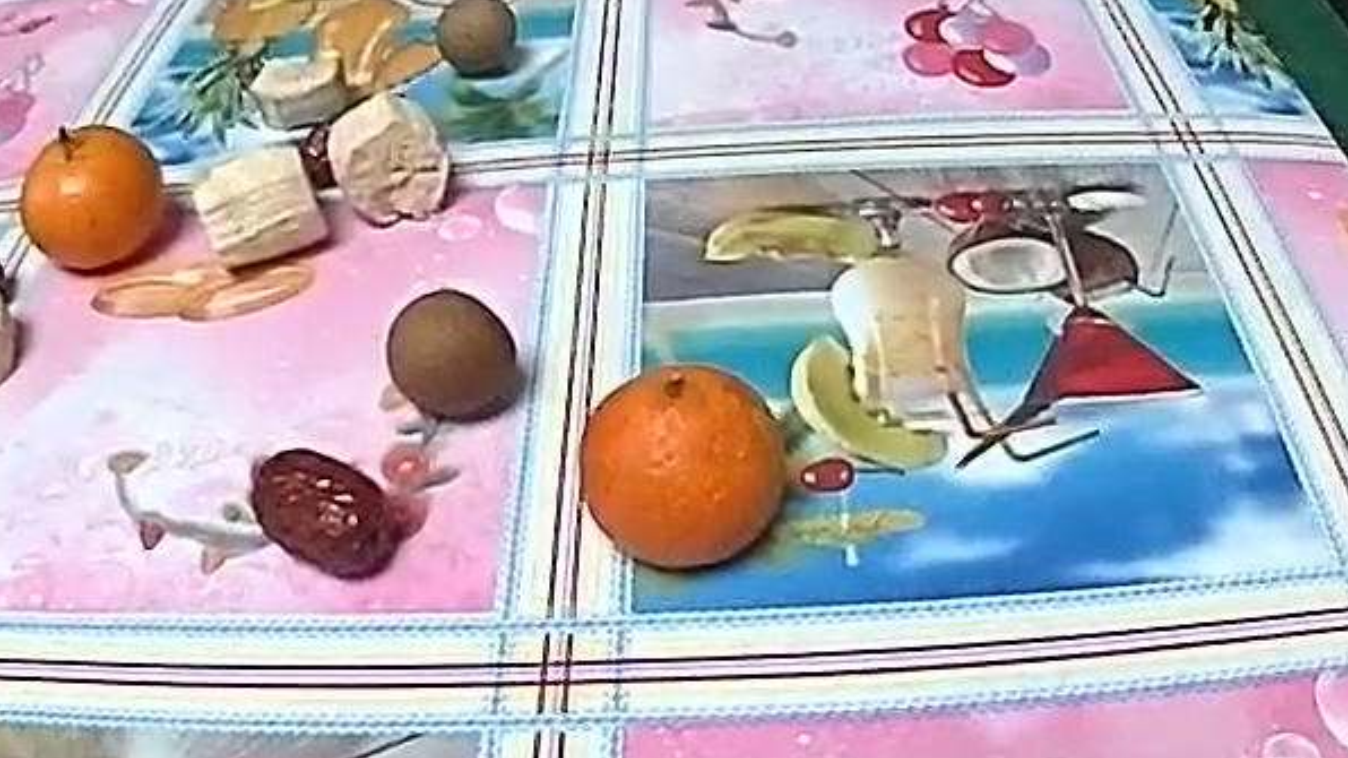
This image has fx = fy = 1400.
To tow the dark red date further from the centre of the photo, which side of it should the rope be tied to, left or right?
Left
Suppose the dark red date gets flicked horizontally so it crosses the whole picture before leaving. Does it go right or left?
Right
